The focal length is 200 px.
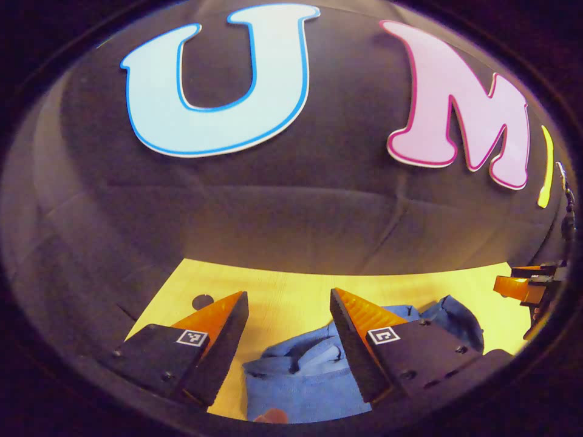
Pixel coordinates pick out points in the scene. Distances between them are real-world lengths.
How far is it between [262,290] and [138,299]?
1.600 ft

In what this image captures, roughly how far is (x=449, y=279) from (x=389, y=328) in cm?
55.6

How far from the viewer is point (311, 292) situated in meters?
0.426

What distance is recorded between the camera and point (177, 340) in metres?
0.058

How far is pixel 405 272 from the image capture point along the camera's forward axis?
40.4cm

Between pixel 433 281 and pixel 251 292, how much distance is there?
0.492 meters

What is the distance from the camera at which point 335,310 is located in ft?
0.403

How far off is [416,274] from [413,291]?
70mm

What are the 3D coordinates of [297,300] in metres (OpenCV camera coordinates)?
(0.014, 0.213, 0.407)

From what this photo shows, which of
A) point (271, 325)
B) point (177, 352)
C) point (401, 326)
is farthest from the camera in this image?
point (271, 325)

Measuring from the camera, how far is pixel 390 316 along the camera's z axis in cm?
9.0

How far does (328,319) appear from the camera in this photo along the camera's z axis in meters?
0.359

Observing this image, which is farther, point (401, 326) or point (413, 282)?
point (413, 282)

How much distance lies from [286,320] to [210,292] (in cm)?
20.7

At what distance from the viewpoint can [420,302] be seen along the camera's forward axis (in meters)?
0.350

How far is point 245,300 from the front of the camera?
0.137m

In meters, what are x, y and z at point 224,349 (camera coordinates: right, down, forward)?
(-0.035, 0.078, 0.076)

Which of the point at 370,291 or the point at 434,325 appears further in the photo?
the point at 370,291

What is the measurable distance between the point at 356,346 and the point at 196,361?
0.077 meters

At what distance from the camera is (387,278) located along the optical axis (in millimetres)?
426

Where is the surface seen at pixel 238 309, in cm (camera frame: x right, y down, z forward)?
(-3.7, 7.2, 11.8)

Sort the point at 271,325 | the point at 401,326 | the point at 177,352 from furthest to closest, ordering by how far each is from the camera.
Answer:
the point at 271,325
the point at 401,326
the point at 177,352

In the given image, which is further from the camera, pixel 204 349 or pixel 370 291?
pixel 370 291
